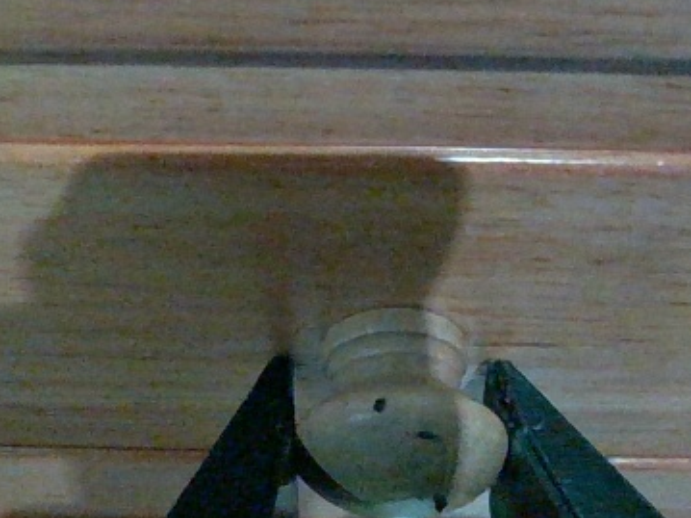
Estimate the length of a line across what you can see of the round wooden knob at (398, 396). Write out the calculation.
Real size ≈ 2.2 cm
Edge pixels: (393, 309), (406, 516)
Size in pixels = √((406 − 393)² + (516 − 309)²) = 207 px
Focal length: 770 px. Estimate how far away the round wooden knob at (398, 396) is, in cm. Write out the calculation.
Depth = focal length × real size / size in pixels = 770 × 2.2 / 207 = 8.2 cm
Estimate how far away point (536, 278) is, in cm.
8.2
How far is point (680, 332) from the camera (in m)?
0.09
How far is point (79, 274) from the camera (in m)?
0.08
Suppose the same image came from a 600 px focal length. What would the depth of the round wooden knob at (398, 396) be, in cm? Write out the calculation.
Depth = focal length × real size / size in pixels = 600 × 2.2 / 207 = 6.4 cm
